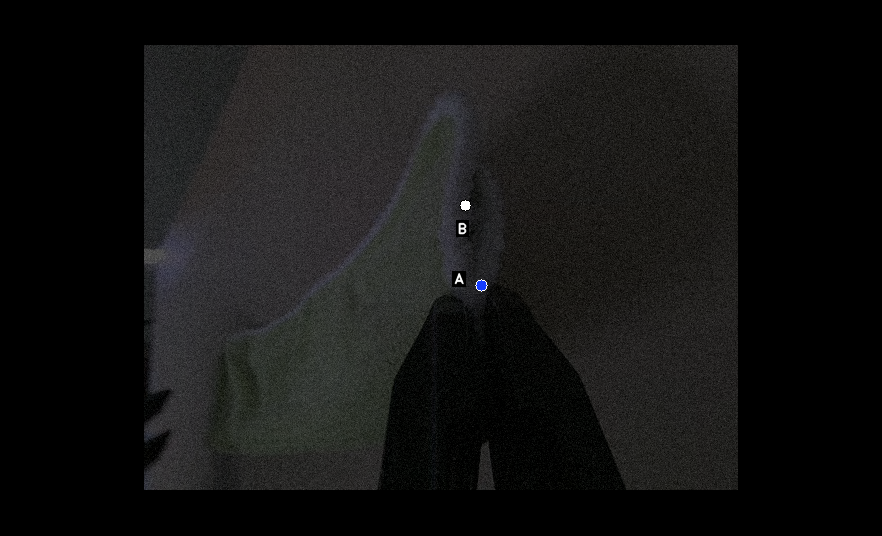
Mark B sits 92 millimetres from the camera.
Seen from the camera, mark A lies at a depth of 83 millimetres.
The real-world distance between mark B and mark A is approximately 22 millimetres.
